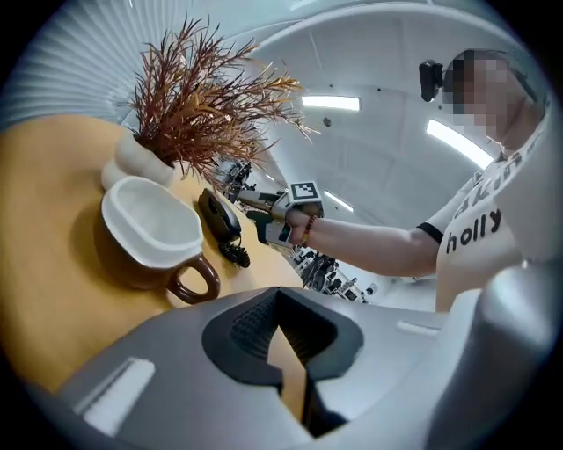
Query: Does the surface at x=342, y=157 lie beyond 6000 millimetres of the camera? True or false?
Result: False.
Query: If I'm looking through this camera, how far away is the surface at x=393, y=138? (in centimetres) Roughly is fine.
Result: 198 centimetres.
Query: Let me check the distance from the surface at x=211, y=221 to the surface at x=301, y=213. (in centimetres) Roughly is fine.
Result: 21 centimetres.
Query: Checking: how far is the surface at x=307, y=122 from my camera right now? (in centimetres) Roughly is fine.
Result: 343 centimetres.
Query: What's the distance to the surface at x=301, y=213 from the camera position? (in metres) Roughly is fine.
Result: 0.27 metres.
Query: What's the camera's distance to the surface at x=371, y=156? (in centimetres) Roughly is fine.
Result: 283 centimetres.
